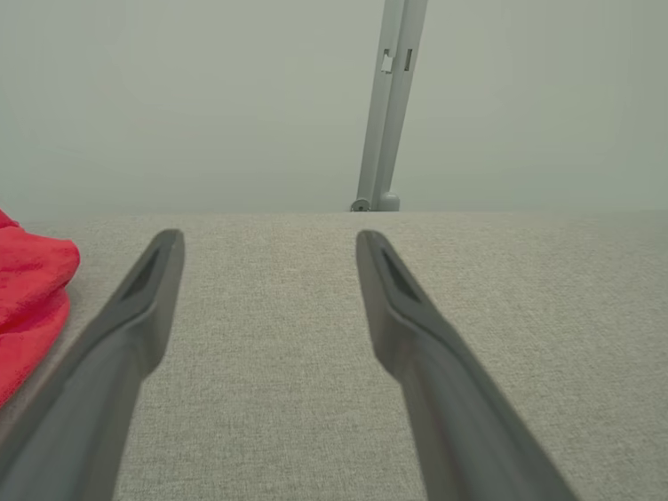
### Is point (515, 55) farther from the camera than point (242, 401), or is it the other way around?
point (515, 55)

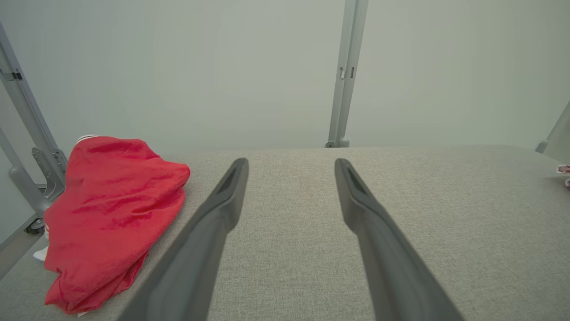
### Is point (461, 133) farther from the camera than point (449, 245), or is it the other way around?
point (461, 133)

